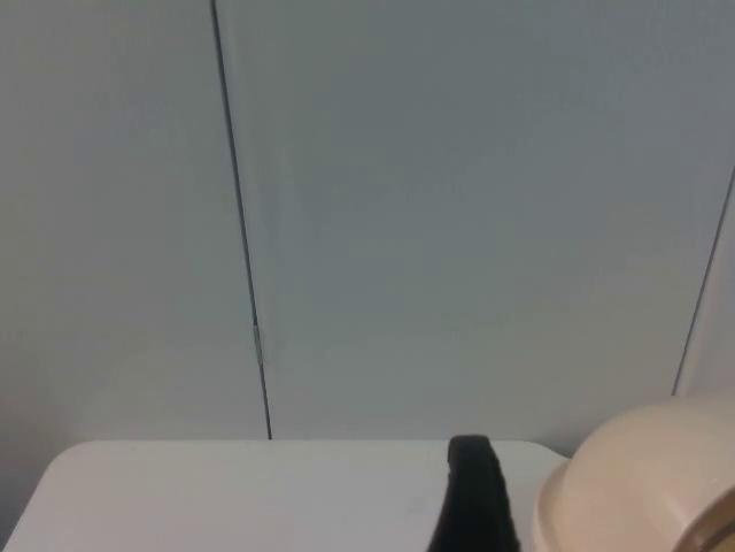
distance camera the grey wall at pixel column 459, row 207
In centimetres, please. A rough figure will do. Reply in plain English. The photo places the grey wall at pixel column 459, row 207 at a depth of 58 centimeters.
Compute the depth of the point at column 625, row 106 in camera coordinates. In centimetres, please. A rough figure will do. Reply in plain English. From where the picture was taken, the point at column 625, row 106 is about 53 centimeters away.
Between the point at column 141, row 37 and the point at column 89, row 320, what's closest to the camera? Reply in plain English. Between the point at column 89, row 320 and the point at column 141, row 37, the nearer to the camera turns out to be the point at column 141, row 37.
